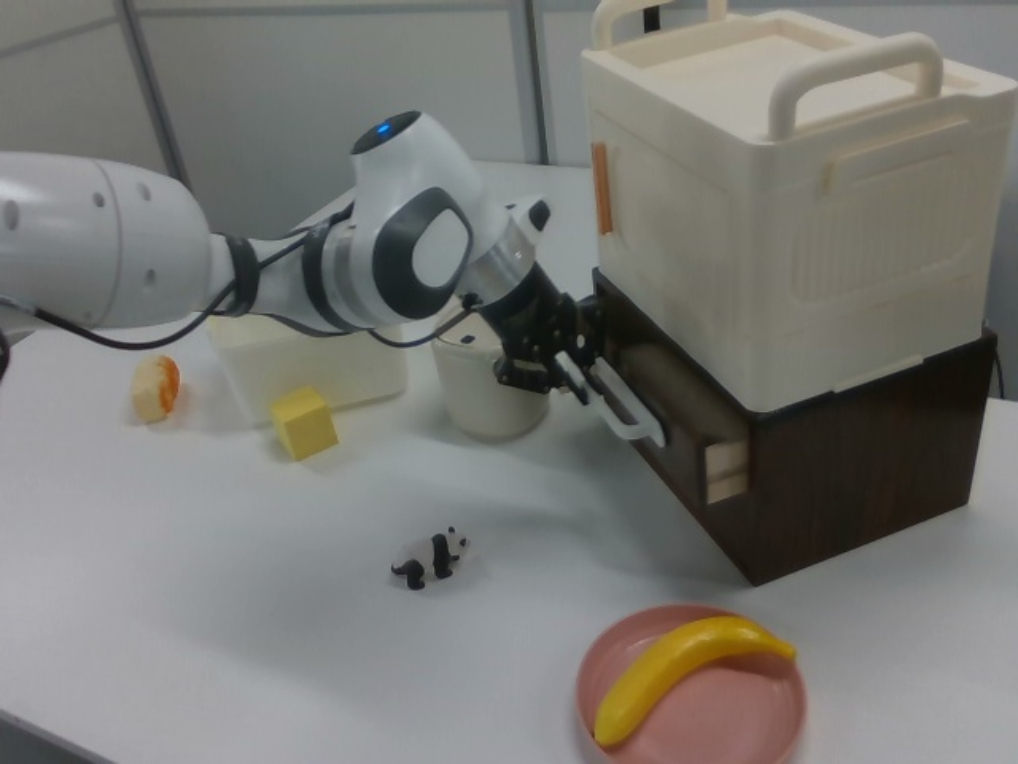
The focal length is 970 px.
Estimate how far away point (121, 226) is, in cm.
58.2
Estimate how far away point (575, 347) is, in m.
0.953
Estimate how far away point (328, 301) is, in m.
0.800
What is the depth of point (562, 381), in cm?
97.7
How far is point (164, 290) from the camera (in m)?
0.607
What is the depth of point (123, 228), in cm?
58.1
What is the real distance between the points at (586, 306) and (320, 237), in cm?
27.5
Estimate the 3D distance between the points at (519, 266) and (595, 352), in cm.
14.5
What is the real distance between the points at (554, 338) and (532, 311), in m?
0.053
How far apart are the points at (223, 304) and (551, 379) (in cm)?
34.7
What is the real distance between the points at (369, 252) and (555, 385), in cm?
29.7
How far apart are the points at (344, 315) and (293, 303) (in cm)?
5.1
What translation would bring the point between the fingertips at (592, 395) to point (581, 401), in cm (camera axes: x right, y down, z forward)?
-1.3, 0.6, -1.3
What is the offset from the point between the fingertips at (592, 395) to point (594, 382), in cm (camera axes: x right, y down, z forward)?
0.0, -1.3, -2.2
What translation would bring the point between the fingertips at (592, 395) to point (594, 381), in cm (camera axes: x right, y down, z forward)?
0.0, -1.5, -2.3
